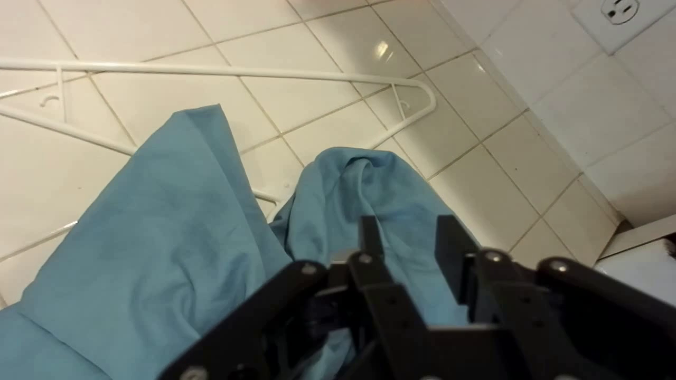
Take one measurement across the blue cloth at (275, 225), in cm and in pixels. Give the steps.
True span ~ 28.2 cm
Edge pixels: (43, 266), (437, 197)
Span in pixels = sqrt((437 - 43)**2 + (266 - 197)**2) = 400 px
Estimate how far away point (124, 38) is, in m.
0.332
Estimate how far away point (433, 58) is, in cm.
50.5
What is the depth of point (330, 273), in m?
0.127
